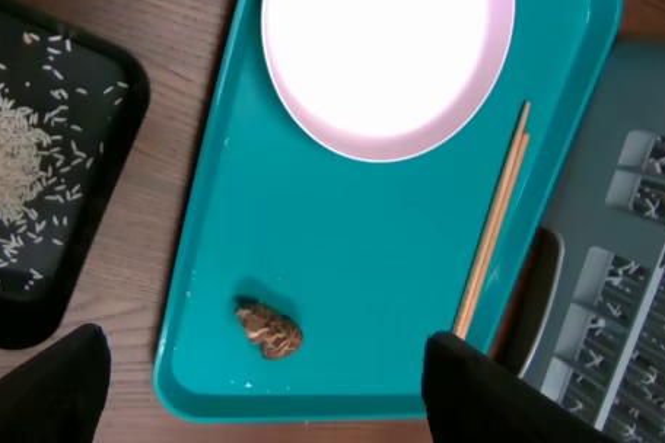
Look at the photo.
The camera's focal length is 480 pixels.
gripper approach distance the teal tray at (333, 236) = 23.9 cm
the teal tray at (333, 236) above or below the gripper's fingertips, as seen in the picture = above
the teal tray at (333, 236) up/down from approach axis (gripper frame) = 12.7 cm down
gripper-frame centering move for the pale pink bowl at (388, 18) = 8.3 cm to the right, then 3.0 cm up
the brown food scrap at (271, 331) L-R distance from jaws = 0.3 cm to the right
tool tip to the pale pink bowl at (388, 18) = 28.4 cm
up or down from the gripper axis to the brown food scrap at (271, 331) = down
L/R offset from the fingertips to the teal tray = 5.0 cm to the right
